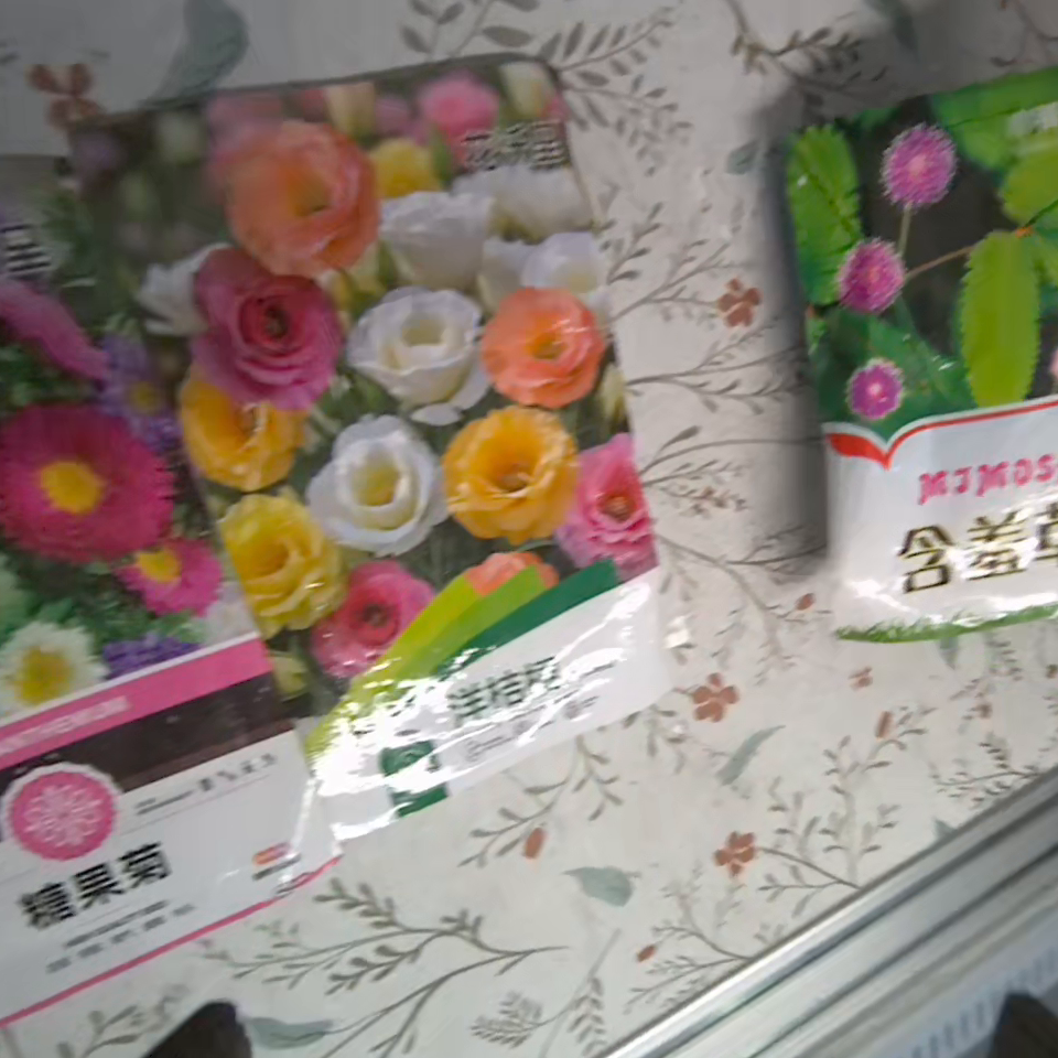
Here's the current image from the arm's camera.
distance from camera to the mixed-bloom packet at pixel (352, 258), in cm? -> 18.2 centimeters
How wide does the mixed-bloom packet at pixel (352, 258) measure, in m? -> 0.114 meters
